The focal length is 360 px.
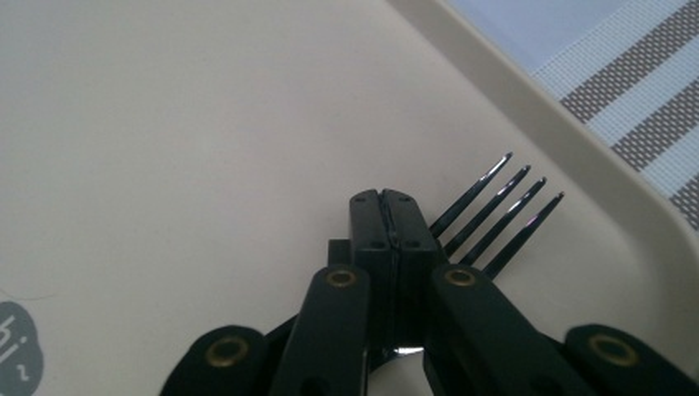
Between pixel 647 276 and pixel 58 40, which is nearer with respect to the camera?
pixel 647 276

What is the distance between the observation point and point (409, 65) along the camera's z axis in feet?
0.438

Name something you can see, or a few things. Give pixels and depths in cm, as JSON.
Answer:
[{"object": "fork", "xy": [505, 221], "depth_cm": 11.1}]

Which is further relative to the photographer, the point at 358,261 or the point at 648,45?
the point at 648,45

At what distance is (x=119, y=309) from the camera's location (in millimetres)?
116

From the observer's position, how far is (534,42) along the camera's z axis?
5.34 inches

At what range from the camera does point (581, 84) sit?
0.128 metres

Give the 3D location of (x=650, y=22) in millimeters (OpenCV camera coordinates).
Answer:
(113, -66, 134)

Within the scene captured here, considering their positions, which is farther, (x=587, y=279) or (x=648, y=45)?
(x=648, y=45)

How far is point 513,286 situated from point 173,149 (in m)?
0.125

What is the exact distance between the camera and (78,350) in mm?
113

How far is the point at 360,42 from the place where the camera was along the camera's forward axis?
0.457 feet

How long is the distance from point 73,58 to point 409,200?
155 millimetres

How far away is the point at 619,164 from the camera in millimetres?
103

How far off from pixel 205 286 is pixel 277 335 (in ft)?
0.203

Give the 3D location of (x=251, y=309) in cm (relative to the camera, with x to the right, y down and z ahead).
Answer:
(-3.0, 3.5, 11.2)

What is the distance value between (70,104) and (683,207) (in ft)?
0.732

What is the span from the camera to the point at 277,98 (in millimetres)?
135
